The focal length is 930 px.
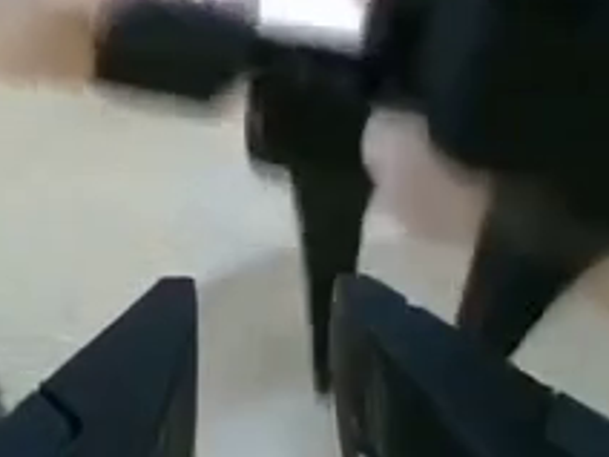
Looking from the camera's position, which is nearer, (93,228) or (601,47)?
(601,47)

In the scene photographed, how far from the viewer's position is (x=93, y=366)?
7.9cm

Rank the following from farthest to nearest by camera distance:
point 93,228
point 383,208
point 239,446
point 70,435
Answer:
point 383,208 > point 93,228 > point 239,446 > point 70,435

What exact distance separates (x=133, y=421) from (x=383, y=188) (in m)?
0.32

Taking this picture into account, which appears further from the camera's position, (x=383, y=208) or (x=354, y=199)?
(x=383, y=208)

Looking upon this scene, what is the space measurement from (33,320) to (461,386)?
236 mm

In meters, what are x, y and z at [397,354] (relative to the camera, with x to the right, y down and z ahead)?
(0.008, 0.011, 0.086)

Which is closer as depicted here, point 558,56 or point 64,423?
point 64,423

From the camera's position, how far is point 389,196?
0.38m

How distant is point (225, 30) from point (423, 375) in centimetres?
14.8

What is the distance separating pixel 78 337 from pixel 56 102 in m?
0.12

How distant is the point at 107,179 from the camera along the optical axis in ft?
1.14

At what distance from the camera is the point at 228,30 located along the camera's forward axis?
21.5 centimetres

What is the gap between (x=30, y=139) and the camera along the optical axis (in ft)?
1.15

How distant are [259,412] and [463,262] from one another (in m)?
0.10

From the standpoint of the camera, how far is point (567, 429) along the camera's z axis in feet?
0.24

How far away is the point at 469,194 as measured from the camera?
397mm

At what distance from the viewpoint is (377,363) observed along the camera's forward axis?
0.09 m

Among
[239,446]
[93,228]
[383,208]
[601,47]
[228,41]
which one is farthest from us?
[383,208]

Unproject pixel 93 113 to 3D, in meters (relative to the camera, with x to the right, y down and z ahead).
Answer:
(-0.087, -0.047, 0.370)

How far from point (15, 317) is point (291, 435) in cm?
9.4

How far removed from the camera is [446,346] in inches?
3.48

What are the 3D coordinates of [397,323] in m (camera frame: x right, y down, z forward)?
(0.009, 0.009, 0.094)
